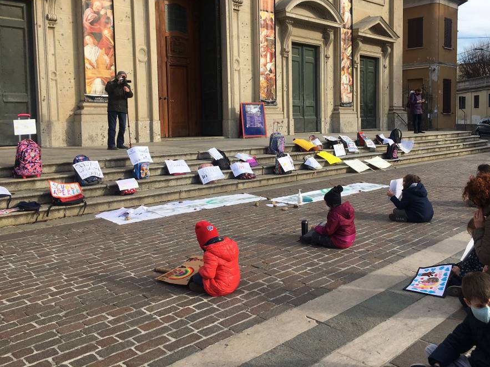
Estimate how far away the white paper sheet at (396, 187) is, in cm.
769.1
